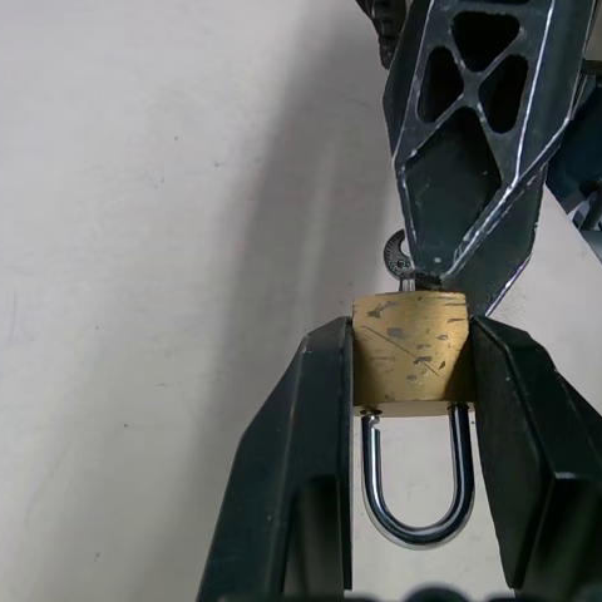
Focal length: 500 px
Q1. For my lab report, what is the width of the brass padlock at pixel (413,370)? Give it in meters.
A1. My estimate is 0.019 meters.

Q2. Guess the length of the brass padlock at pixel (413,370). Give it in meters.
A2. I'd put the brass padlock at pixel (413,370) at 0.045 meters.

